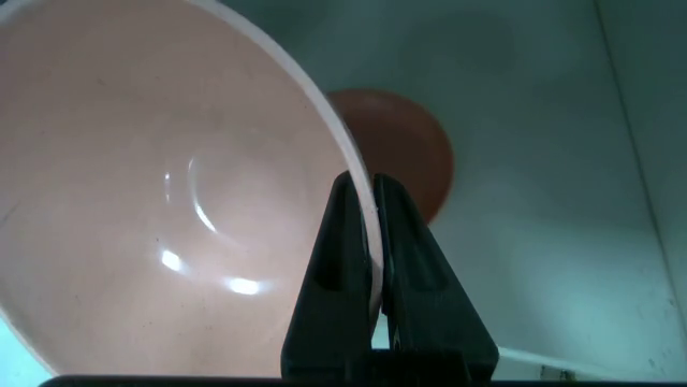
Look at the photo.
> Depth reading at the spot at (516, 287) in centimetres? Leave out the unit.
21.8
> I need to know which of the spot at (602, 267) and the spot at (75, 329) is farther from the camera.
spot at (602, 267)
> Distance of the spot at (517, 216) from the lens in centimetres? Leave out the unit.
24.7
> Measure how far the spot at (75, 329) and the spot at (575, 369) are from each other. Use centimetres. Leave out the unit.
24.1
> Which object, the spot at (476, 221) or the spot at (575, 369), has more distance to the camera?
spot at (476, 221)
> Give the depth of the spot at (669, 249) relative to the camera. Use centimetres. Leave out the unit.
19.4
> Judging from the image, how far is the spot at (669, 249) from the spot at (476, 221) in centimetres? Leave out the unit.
10.3
